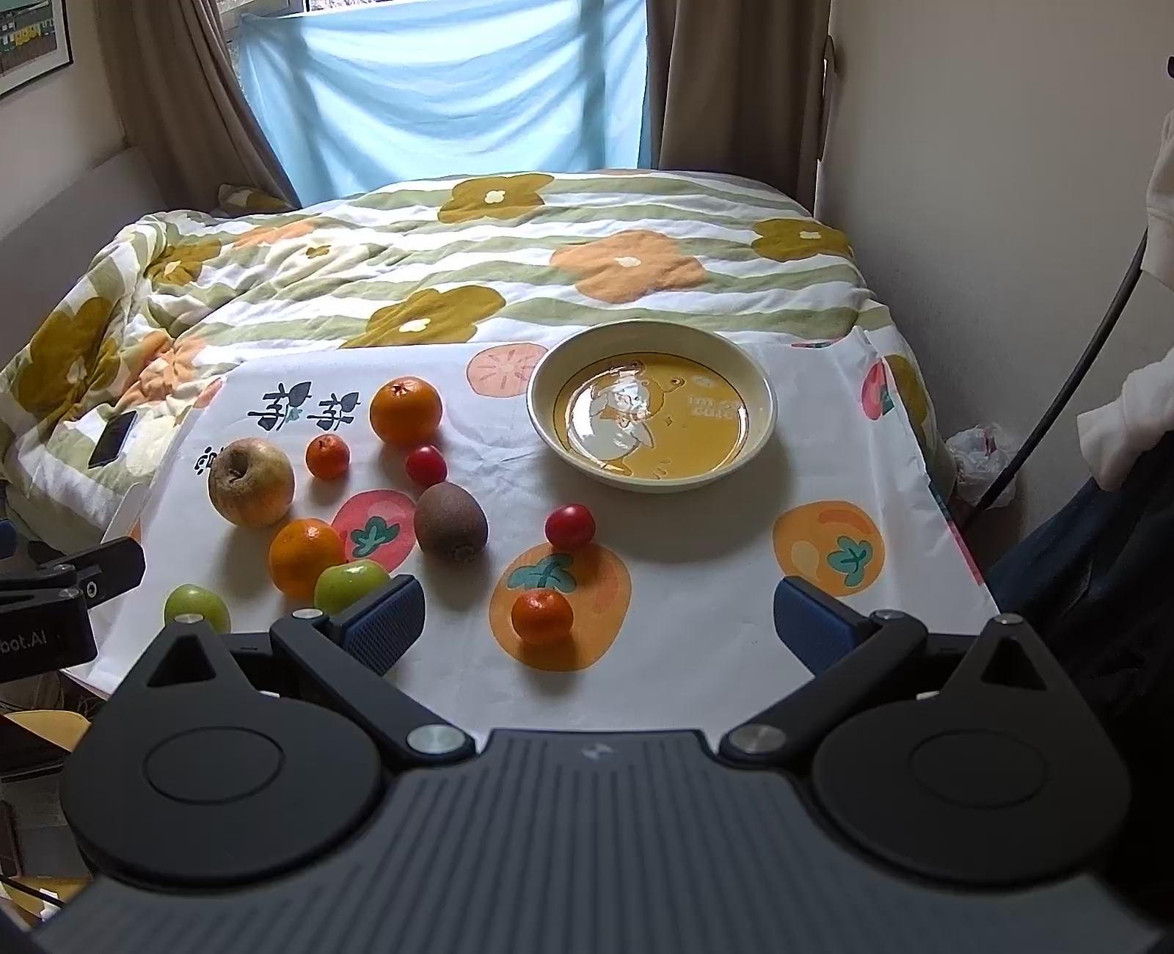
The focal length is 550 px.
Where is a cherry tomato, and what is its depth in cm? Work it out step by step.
Position in the image: (572, 525)
Endpoints: (547, 539), (592, 516)
Size in the image = √((592 - 547)² + (539 - 516)²) = 51 px
Physical size ≈ 3.4 cm
Distance from the camera = focal length · physical size / size in the image = 550 · 3.4 / 51 = 36.7 cm
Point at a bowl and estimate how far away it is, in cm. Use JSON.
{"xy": [646, 405], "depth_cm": 46.3}
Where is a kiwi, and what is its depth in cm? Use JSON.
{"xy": [450, 521], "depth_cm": 35.2}
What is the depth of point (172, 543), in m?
0.370
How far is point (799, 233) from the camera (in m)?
1.072
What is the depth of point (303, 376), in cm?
51.6
